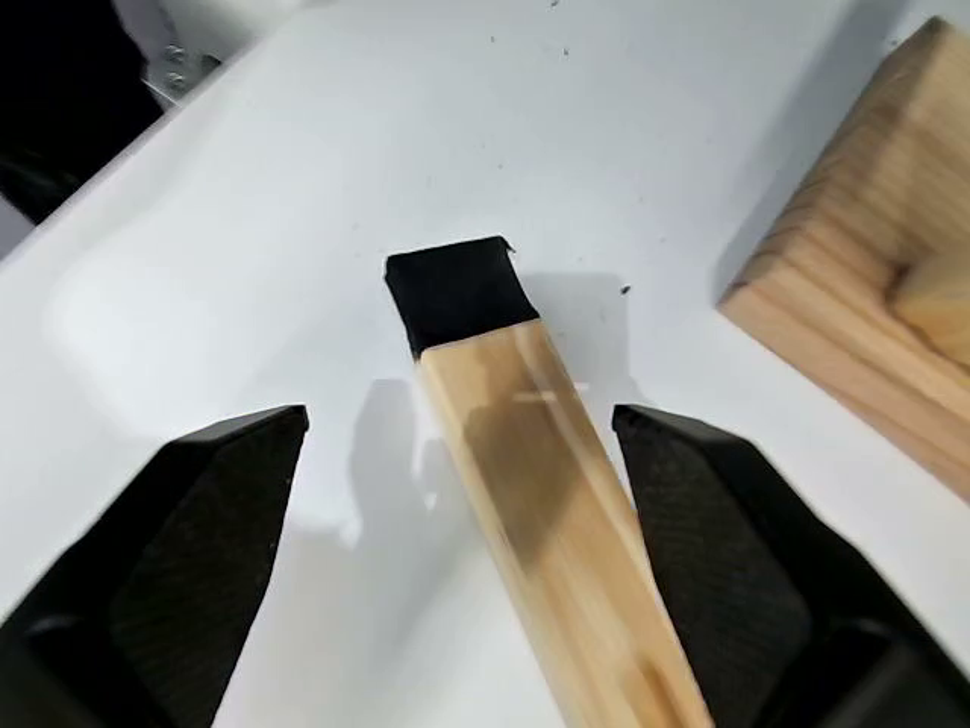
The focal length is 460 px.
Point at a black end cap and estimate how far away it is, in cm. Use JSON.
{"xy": [452, 291], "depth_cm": 14.8}
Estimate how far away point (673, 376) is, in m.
0.150
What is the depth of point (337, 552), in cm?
12.7
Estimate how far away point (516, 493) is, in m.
0.118
